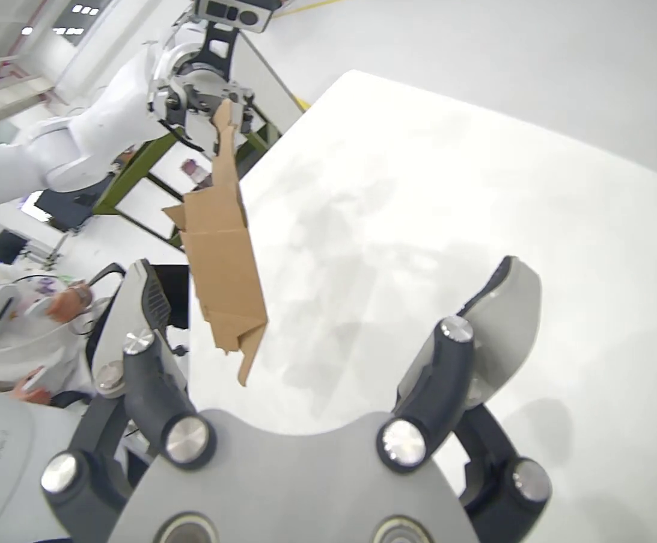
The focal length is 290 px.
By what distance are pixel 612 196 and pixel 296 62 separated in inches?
122.88

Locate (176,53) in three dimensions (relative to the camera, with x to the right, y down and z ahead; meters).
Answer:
(-0.175, -0.249, 0.285)

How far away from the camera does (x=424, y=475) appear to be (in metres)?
0.06

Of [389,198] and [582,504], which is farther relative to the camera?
[389,198]

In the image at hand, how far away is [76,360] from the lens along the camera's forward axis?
0.76 metres

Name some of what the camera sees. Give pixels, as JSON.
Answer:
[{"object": "carton", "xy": [225, 257]}]

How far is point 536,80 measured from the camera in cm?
103.0

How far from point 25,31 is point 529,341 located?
7842 mm

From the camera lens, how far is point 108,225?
356.4 cm

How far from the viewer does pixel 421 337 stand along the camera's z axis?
0.28 meters

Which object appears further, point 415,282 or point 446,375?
point 415,282

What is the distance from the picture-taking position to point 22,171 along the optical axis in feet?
1.23

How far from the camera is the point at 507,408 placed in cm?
22.3

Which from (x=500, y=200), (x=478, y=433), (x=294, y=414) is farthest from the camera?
(x=294, y=414)

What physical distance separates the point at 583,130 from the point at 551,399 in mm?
1074

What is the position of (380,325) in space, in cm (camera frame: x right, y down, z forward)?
(5.5, 5.6, 31.7)

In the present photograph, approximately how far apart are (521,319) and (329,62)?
2643mm

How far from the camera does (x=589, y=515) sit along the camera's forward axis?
17.3cm
